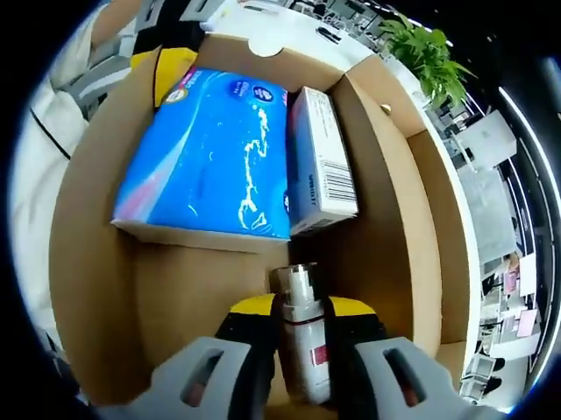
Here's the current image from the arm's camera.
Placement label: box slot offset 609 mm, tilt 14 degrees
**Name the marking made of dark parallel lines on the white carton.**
A barcode

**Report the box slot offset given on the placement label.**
The box slot offset is 609 mm.

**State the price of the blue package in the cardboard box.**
The photo doesn't show what the blue package costs, so I can't tell.

**How far does the camera sit from the soft blue tissue pack at (210,153)? Tell me briefly.**
I'd estimate 8.6 centimetres.

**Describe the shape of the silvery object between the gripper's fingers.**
Roughly cylindrical

**6.1 centimetres: is the spot at (304,337) farther than that from the camera? (yes/no)**
yes

